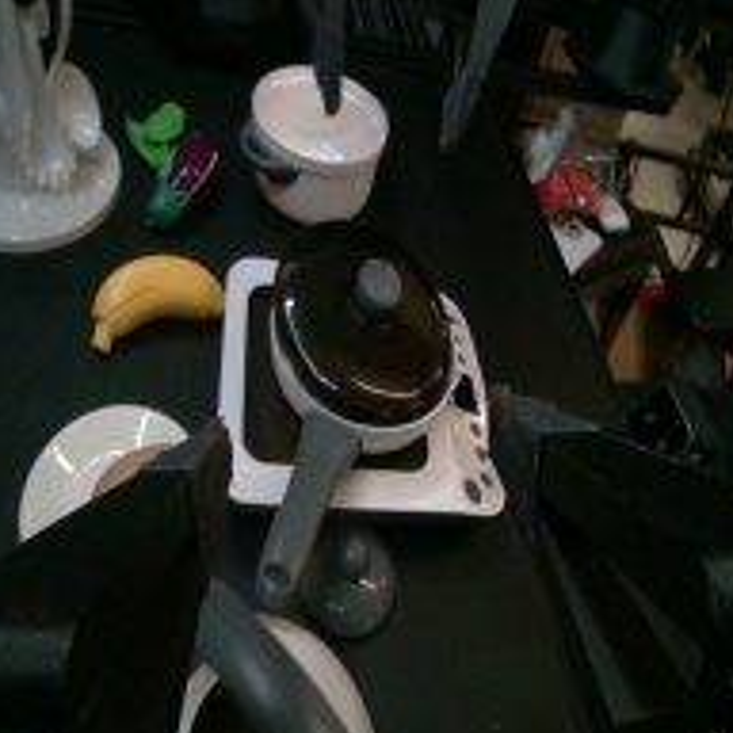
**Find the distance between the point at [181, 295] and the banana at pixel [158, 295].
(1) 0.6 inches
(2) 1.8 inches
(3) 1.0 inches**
(1)

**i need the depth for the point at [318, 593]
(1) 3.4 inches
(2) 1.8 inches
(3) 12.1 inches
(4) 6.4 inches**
(3)

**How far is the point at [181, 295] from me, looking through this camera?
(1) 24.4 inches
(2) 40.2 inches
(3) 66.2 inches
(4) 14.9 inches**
(4)

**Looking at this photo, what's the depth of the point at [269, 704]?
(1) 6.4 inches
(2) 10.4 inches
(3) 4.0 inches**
(1)

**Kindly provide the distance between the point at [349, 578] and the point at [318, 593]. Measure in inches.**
0.7 inches.

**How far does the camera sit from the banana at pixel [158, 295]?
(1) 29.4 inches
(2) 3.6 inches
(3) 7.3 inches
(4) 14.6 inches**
(4)

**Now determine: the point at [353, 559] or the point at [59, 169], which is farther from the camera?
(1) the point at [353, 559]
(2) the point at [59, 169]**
(2)

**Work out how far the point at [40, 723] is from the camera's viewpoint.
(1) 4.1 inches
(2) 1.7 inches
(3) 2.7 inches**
(3)

